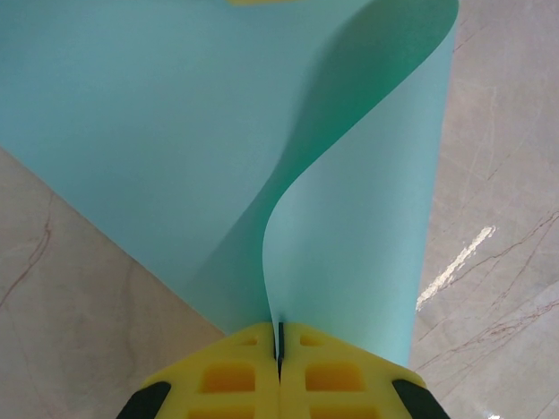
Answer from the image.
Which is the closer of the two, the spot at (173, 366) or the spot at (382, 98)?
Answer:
the spot at (173, 366)
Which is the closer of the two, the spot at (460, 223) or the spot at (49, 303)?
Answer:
the spot at (49, 303)
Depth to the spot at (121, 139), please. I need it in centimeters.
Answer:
~7.3 cm
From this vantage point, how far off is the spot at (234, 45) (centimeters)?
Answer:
~7.6 cm
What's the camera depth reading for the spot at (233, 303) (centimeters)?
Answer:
~8.9 cm
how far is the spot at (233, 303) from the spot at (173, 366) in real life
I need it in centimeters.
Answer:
~2.4 cm
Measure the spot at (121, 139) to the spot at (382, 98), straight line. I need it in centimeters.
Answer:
~6.4 cm
